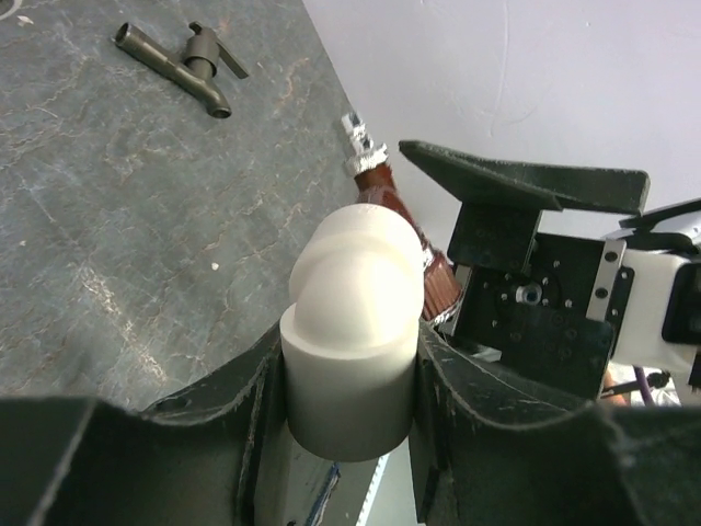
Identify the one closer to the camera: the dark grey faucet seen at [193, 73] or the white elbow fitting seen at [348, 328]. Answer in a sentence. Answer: Comparing how far the dark grey faucet seen at [193, 73] and the white elbow fitting seen at [348, 328] are from the camera, the nearer is the white elbow fitting.
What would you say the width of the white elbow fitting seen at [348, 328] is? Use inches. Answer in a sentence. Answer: The physical width of the white elbow fitting seen at [348, 328] comes out to 1.3in.
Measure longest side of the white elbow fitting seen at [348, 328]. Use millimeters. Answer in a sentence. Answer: A ruler laid along the white elbow fitting seen at [348, 328] would read about 67mm.
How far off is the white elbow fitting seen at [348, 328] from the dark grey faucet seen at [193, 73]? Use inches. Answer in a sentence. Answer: The dark grey faucet seen at [193, 73] and the white elbow fitting seen at [348, 328] are 14.2in apart.
